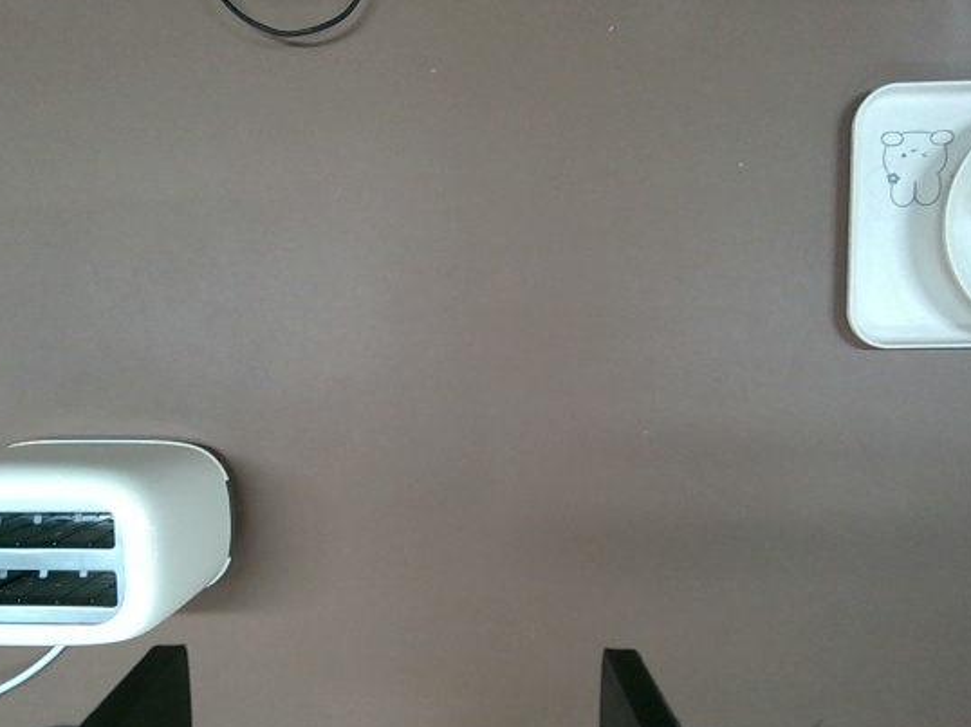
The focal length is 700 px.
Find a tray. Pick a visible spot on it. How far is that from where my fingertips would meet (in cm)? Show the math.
Where the fingertips would meet: at (394, 690), depth ≈ 16.4 cm
Tray: at (915, 128), depth ≈ 58.9 cm
Ahead = object depth − fingertip depth = 58.9 − 16.4 = 42.5 cm
Right of the fingertips ≈ 41.6 cm
Down from the fingertips ≈ -31.5 cm
Straight-line distance = √(ahead² + right² + down²) = √(42.5² + 41.6² + (-31.5)²) = 67.3 cm
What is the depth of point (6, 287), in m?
0.628
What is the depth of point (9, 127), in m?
0.617
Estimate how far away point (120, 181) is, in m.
0.617
